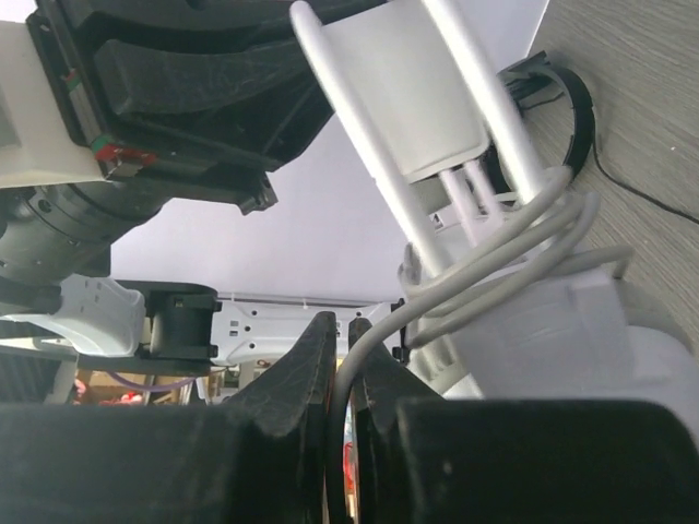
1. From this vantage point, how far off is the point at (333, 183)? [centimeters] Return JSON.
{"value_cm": 75.6}
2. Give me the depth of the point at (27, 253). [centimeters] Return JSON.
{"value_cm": 21.2}
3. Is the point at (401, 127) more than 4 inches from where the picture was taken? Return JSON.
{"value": true}
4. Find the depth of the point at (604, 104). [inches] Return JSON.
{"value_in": 17.3}
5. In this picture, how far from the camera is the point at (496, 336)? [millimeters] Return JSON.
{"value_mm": 122}
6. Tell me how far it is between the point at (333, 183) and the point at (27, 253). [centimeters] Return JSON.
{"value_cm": 57.0}
